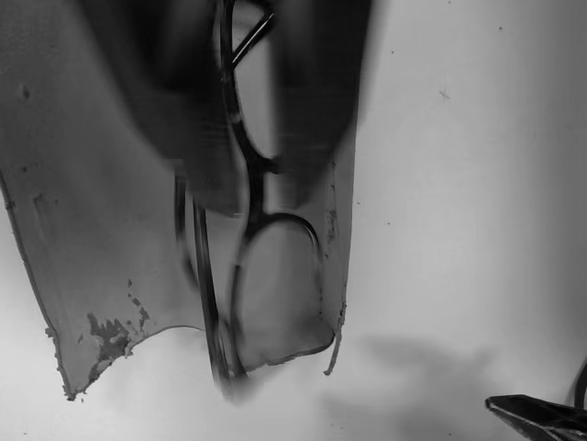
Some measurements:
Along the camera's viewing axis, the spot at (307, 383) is 202 mm out.
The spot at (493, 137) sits 157 mm from the camera.
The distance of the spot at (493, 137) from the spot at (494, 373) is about 148 mm.
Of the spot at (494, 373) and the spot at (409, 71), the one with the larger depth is the spot at (494, 373).
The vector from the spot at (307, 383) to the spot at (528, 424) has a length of 105 mm.
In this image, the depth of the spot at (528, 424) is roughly 140 mm.
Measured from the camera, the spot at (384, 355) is 201 mm away.
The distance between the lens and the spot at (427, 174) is 160 mm.
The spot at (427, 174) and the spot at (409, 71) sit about 45 mm from each other.
